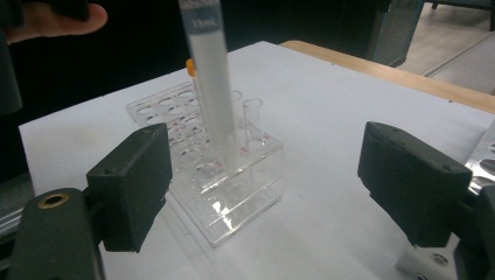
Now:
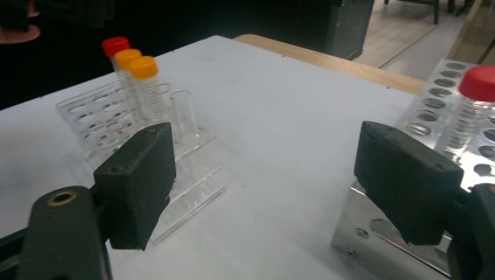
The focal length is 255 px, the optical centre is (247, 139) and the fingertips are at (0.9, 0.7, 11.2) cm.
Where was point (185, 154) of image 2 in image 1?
[252, 162]
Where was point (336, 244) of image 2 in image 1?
[404, 267]
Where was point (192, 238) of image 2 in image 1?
[250, 245]
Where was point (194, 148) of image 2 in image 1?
[261, 157]
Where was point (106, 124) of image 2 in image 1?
[173, 127]
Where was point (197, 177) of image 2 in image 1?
[258, 185]
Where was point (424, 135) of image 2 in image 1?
out of view
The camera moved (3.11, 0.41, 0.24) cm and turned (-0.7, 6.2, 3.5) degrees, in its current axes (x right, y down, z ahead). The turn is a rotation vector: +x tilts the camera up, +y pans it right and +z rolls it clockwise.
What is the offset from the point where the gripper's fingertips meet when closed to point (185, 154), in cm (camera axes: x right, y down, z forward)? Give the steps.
Same point in image 1: (252, 162)
Lens distortion: small
Without the rotation = (252, 162) rotated by (0.7, -6.2, -3.5) degrees = (226, 159)
Shift in x = 226 − 185 = 41 px
Pixels from centre = 226 − 247 = -21 px
Depth = (focal length × move right − pixels from centre × move ahead) / shift = (255 × 3.11 − (-21) × 0.24) / 41 = (793.05 − (-5.04)) / 41 = 798.09 / 41 = 19.5 cm
Right of the camera = (x − centre x) × depth / focal length = (185 − 247) × 19.5 / 255 = -4.7 cm
Down from the camera = (y − centre y) × depth / focal length = (154 − 139) × 19.5 / 255 = 1.1 cm
Offset = (right, down, depth) − fingertips = (-4.7, 1.1, 19.5) − (0.9, 0.7, 11.2) = (-5.6, 0.4, 8.3) cm
Would closing now pinch that exact spot? no
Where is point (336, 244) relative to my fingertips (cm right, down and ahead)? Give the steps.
Same point in image 1: (404, 267)
Lens distortion: small
Without the rotation = (404, 267) rotated by (0.7, -6.2, -3.5) degrees = (374, 247)
Shift in x = 374 − 336 = 38 px
Pixels from centre = 374 − 247 = 127 px
Depth = (focal length × move right − pixels from centre × move ahead) / shift = (255 × 3.11 − 127 × 0.24) / 38 = (793.05 − 30.48) / 38 = 762.57 / 38 = 20.1 cm
Right of the camera = (x − centre x) × depth / focal length = (336 − 247) × 20.1 / 255 = 7.0 cm
Down from the camera = (y − centre y) × depth / focal length = (244 − 139) × 20.1 / 255 = 8.3 cm
Offset = (right, down, depth) − fingertips = (7.0, 8.3, 20.1) − (0.9, 0.7, 11.2) = (6.1, 7.6, 8.9) cm
Would closing now pinch that exact spot? no
